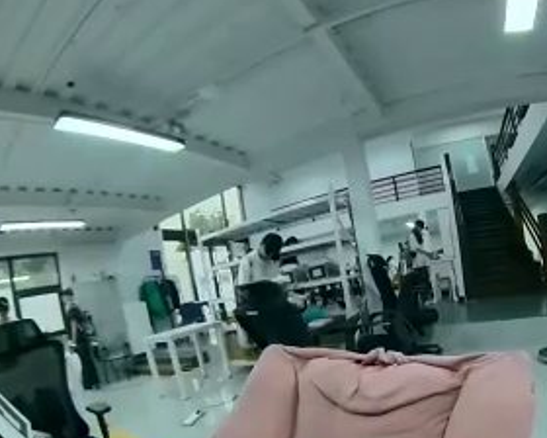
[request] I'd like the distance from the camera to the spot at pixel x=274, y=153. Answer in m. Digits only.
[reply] 3.81
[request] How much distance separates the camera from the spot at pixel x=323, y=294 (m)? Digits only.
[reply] 3.22
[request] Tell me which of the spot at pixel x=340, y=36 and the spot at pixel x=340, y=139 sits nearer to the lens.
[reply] spot at pixel x=340, y=36
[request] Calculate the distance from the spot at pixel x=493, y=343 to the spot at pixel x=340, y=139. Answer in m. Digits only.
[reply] 2.77
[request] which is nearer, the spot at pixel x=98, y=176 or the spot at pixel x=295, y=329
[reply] spot at pixel x=295, y=329
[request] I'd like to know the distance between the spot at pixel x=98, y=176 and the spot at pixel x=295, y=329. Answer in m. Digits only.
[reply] 3.40
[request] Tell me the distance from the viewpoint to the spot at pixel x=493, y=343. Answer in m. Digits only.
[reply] 2.22
